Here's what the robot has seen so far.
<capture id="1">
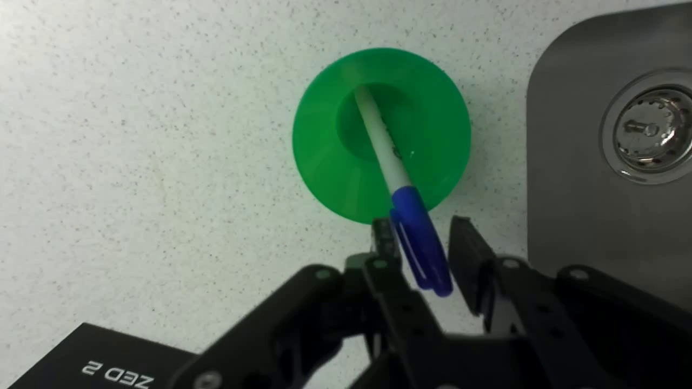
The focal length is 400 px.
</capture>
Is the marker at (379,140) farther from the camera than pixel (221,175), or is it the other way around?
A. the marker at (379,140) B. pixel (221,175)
B

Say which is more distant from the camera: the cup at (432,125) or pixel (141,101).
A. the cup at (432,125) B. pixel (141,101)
B

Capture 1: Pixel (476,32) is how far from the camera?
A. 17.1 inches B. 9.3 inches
B

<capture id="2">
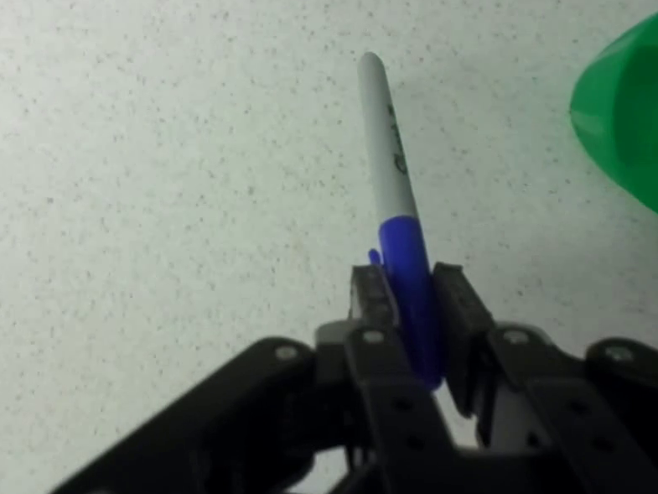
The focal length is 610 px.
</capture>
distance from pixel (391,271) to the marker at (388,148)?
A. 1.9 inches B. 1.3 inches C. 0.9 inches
A

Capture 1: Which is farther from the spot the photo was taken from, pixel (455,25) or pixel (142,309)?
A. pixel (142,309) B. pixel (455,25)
A

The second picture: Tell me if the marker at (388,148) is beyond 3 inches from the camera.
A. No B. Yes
B

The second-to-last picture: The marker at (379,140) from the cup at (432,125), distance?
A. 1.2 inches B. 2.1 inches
A

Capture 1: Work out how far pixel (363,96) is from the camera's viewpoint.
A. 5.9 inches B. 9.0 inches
B

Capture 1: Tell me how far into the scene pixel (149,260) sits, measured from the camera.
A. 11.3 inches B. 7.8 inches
A

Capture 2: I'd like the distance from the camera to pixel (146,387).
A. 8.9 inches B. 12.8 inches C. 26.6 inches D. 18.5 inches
B

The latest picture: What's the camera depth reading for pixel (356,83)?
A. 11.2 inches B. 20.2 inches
A

